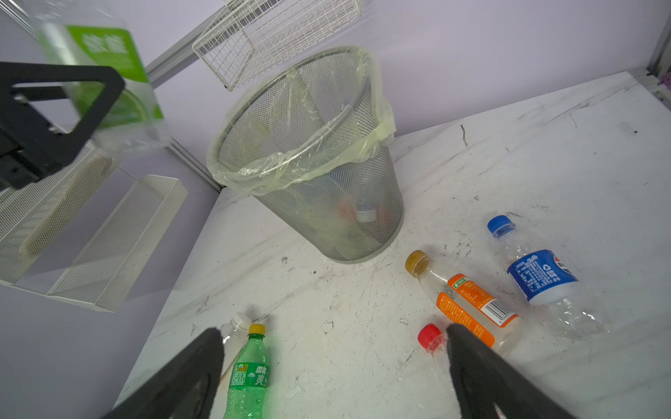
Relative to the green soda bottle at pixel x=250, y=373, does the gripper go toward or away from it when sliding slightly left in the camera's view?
Toward
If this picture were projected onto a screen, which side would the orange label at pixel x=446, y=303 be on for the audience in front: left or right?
Right
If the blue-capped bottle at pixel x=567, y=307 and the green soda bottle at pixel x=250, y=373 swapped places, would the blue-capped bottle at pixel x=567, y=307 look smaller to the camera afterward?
Yes
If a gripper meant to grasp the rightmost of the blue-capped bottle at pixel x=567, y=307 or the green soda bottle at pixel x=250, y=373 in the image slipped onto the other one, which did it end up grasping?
The green soda bottle
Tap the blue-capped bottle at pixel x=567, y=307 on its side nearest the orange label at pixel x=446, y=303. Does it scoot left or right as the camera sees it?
Right
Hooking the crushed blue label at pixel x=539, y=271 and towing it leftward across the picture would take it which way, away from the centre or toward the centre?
Toward the centre
